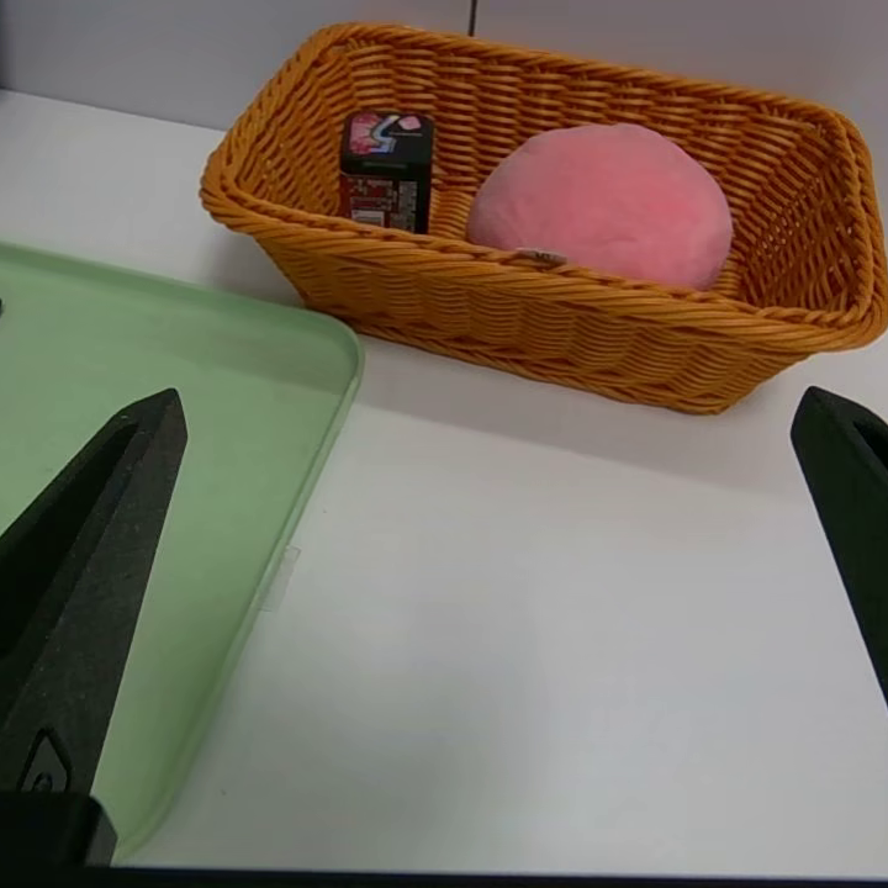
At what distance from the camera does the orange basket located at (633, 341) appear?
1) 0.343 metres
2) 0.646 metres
1
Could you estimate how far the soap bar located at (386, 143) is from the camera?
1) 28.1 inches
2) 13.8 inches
2
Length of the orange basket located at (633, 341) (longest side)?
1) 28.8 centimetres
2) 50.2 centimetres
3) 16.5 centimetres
1
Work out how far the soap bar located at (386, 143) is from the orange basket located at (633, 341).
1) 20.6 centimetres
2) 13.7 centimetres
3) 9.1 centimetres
2
